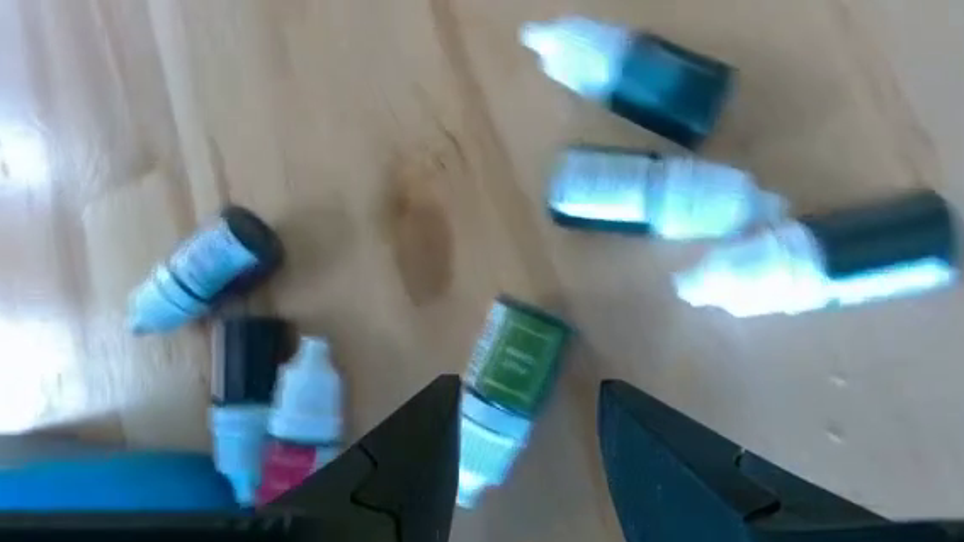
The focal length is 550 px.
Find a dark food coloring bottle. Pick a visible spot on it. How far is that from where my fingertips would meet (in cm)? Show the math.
Where the fingertips would meet: at (541, 407), depth ≈ 11.0 cm
Dark food coloring bottle: at (232, 255), depth ≈ 14.3 cm
Ahead = object depth − fingertip depth = 14.3 − 11.0 = 3.3 cm
Right of the fingertips ≈ -7.7 cm
Down from the fingertips ≈ -3.4 cm
Straight-line distance = √(ahead² + right² + down²) = √(3.3² + (-7.7)² + (-3.4)²) = 9.0 cm
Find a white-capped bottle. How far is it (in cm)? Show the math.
Location: (847, 257)
Edges: (807, 218), (827, 306)
Apparent span = √((827 − 807)² + (306 − 218)²) = 90 px
Real span ≈ 1.8 cm
Distance from the camera = focal length × real span / apparent span = 550 × 1.8 / 90 = 11.0 cm
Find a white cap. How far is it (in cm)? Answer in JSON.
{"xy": [582, 45], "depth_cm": 12.3}
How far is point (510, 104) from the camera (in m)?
0.143
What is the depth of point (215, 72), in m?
0.171
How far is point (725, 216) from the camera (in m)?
0.113
